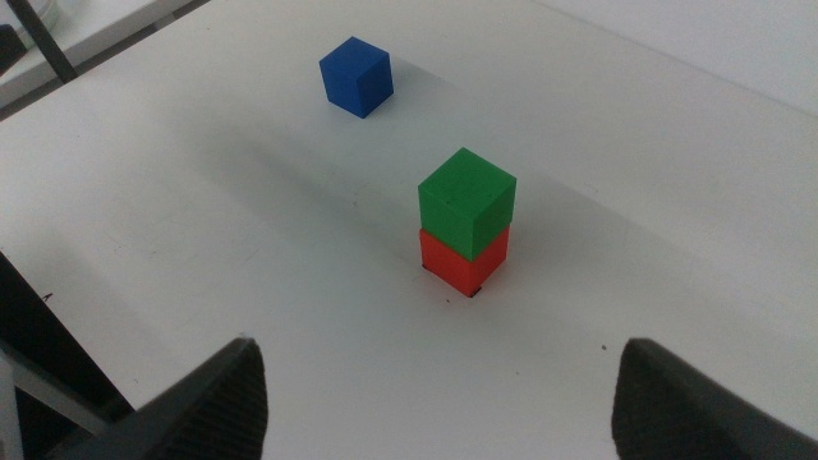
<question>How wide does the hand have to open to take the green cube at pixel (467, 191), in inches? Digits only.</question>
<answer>2.8</answer>
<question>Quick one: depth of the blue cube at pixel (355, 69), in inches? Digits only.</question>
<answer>21.9</answer>
